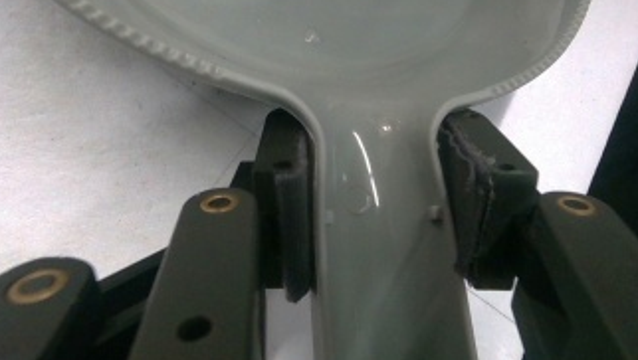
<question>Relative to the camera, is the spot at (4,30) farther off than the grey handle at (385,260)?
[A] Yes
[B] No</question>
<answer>A</answer>
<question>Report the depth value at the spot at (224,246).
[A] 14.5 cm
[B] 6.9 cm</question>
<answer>B</answer>
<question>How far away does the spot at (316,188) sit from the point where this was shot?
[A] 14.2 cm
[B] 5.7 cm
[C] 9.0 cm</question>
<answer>C</answer>
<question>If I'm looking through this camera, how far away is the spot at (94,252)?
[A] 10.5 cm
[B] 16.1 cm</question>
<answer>A</answer>
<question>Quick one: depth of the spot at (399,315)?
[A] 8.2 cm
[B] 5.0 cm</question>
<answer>A</answer>
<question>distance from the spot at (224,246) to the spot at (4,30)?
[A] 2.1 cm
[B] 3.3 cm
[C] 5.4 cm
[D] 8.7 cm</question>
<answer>D</answer>
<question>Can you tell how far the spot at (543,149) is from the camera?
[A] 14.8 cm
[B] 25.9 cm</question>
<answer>A</answer>
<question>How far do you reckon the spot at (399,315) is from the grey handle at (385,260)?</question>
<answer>1.1 cm</answer>
